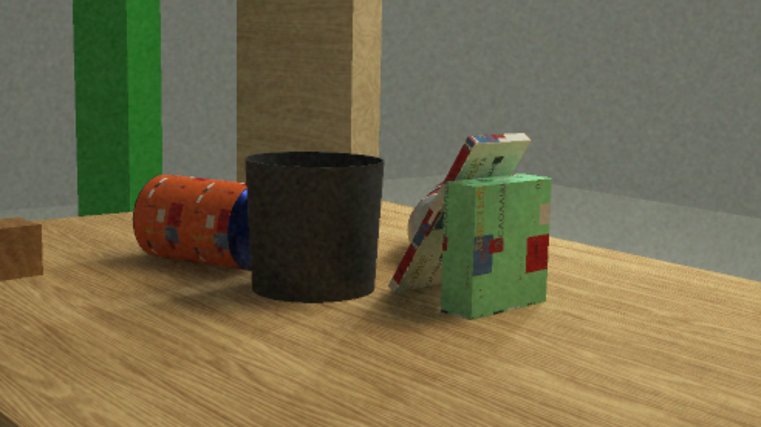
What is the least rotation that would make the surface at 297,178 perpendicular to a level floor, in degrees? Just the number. 3
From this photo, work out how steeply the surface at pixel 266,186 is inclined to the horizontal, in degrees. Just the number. 87
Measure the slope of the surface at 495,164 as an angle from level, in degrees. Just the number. 57
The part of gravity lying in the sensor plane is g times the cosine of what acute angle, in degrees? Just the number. 9
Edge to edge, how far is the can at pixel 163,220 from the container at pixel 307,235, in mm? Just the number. 21
